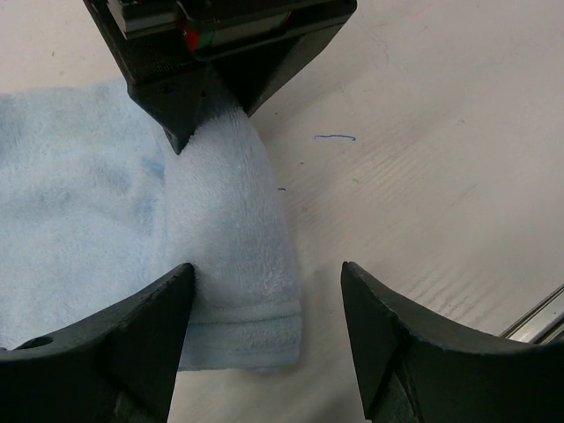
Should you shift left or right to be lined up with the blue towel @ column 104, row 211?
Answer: left
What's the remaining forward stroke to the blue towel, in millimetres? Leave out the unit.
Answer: 44
